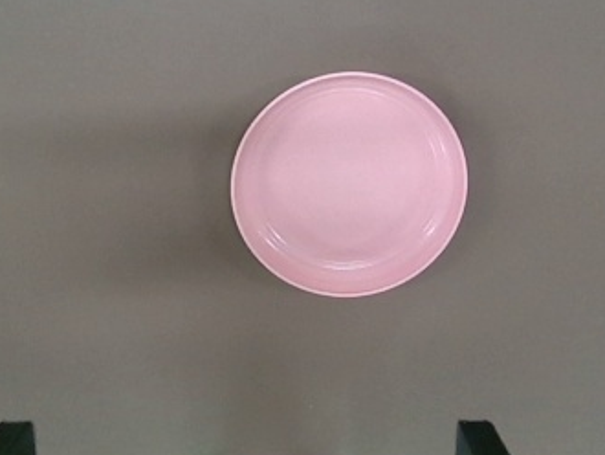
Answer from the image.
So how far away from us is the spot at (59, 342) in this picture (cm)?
66.5 centimetres
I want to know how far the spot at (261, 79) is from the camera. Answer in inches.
22.8 inches
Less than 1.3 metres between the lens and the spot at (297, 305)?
yes
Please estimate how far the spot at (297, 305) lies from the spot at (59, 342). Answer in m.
0.223 metres
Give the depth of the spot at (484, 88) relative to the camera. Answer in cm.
59.2 centimetres
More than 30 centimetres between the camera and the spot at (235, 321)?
yes
